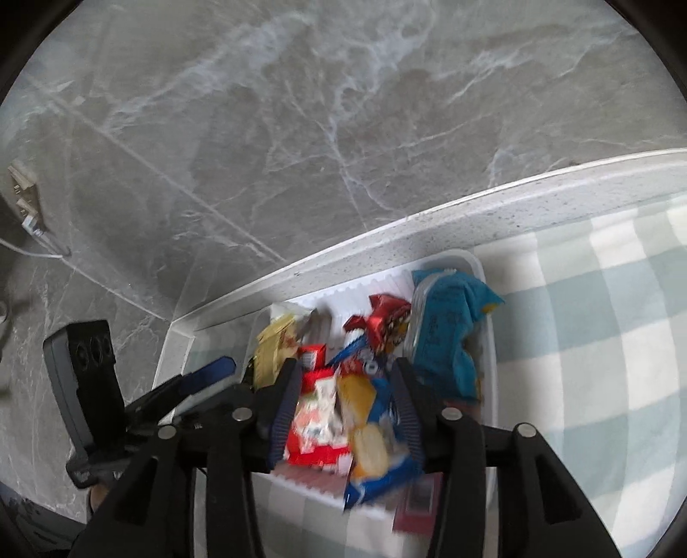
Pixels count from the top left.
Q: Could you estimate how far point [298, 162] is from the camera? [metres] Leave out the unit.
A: 0.167
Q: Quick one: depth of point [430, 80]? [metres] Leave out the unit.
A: 0.103
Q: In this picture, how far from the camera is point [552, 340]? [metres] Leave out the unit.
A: 0.141
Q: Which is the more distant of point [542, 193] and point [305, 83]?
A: point [542, 193]
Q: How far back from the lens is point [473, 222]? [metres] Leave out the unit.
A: 0.175
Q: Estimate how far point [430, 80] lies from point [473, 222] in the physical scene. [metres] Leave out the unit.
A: 0.108
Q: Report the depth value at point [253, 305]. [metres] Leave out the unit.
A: 0.351
